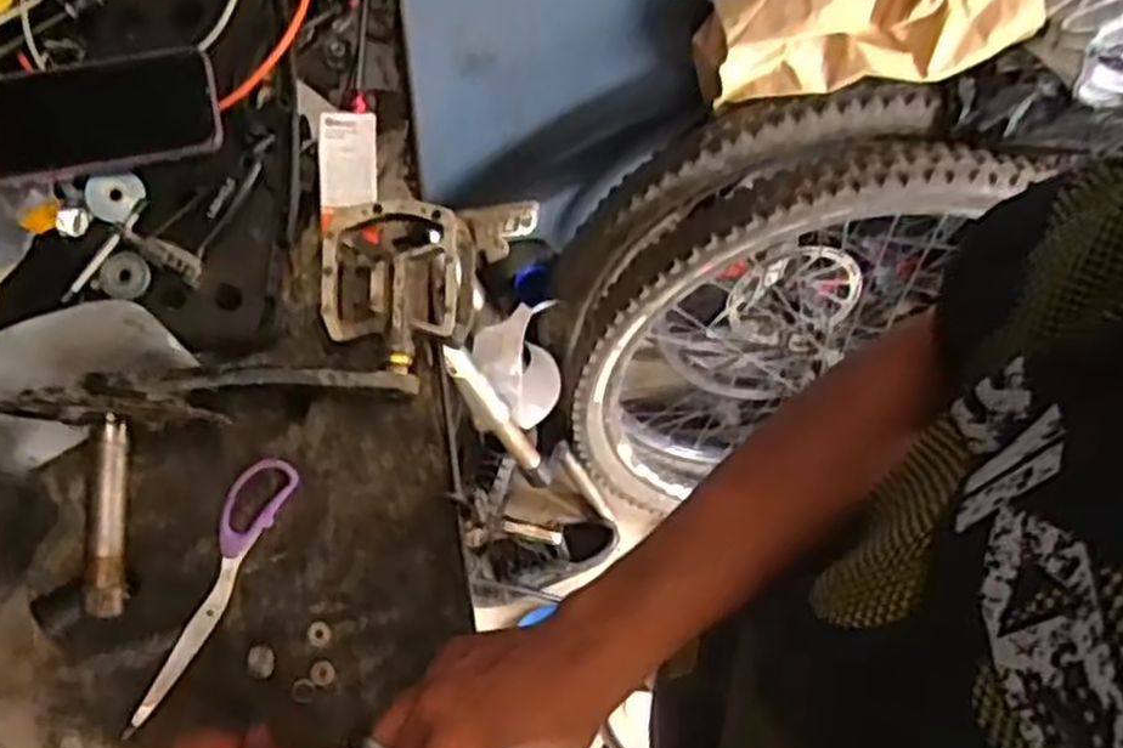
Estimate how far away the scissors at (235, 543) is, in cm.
58.6
